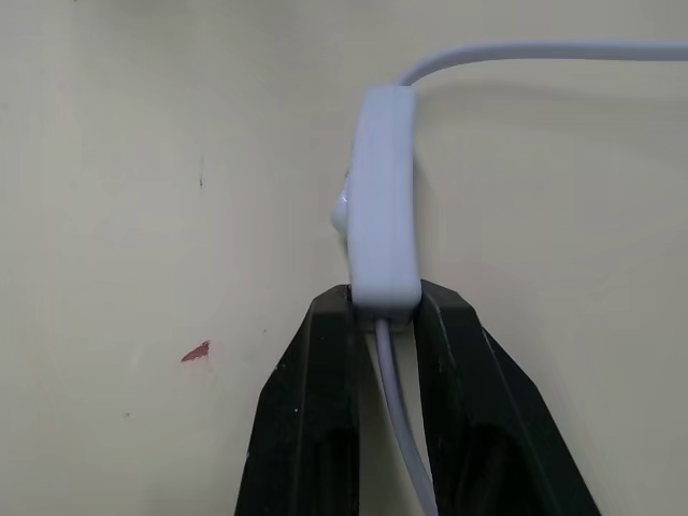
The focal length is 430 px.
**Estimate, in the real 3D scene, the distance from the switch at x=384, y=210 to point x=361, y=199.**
about 0.5cm

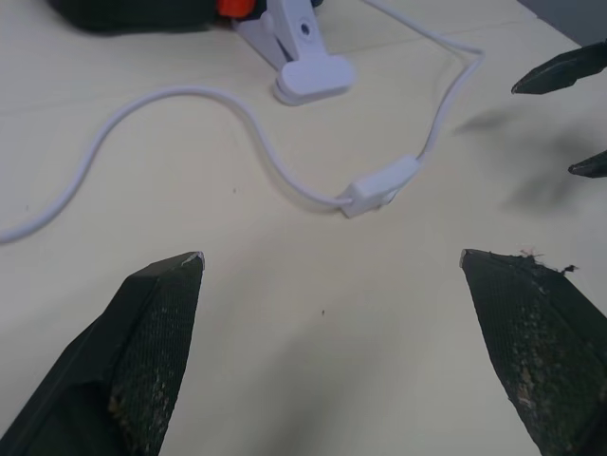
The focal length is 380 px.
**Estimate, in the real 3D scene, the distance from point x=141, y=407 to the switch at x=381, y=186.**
about 18.2cm

